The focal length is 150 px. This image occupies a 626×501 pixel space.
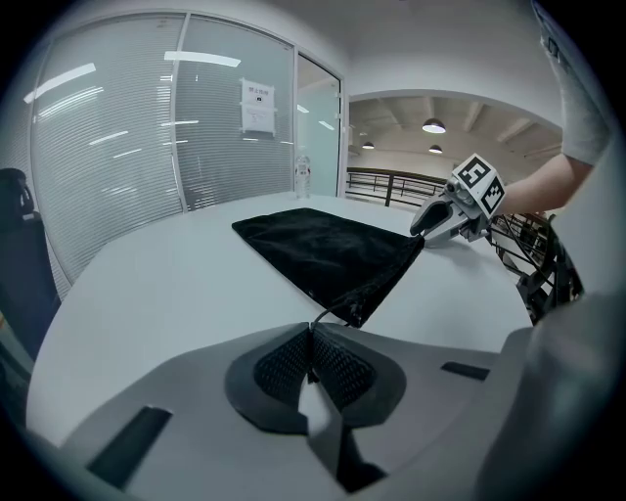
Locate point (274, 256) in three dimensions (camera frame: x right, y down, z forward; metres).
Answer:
(-0.052, 0.010, 0.208)

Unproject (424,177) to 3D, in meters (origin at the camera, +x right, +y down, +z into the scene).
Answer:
(1.515, -0.959, 1.547)

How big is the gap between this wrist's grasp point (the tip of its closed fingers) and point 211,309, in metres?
0.11

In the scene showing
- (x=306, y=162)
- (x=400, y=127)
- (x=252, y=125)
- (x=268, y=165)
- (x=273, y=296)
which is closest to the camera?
(x=273, y=296)

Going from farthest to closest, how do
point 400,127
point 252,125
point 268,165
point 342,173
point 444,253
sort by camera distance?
point 400,127
point 342,173
point 268,165
point 252,125
point 444,253

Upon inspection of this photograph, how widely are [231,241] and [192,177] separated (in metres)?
0.99

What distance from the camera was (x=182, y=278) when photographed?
0.17 m

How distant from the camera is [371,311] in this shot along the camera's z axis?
129 mm

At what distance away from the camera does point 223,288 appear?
0.16m

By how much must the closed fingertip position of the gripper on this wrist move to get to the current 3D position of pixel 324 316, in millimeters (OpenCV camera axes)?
(5, 8, 19)

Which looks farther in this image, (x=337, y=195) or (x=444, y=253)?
(x=337, y=195)

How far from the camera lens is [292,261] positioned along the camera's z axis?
0.20 m

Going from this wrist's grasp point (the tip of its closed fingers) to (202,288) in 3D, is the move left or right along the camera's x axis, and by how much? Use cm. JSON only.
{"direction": "left", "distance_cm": 13.8}

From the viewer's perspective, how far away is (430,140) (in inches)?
136.33

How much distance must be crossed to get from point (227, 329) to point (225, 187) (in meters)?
1.22

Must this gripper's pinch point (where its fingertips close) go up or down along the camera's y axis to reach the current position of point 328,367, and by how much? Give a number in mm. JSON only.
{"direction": "down", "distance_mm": 18}

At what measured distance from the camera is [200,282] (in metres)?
0.16

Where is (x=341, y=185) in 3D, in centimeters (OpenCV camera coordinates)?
(48.1, -99.0, 212.5)

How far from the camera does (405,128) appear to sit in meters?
3.57

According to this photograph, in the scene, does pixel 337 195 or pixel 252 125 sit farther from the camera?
pixel 337 195

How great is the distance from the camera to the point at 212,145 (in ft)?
2.69

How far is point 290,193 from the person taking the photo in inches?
32.67

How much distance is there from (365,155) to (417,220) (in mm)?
5949

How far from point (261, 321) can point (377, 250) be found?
0.19 m

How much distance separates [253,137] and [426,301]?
1.47m

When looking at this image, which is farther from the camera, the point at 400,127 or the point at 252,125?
the point at 400,127

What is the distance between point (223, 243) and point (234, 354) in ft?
0.82
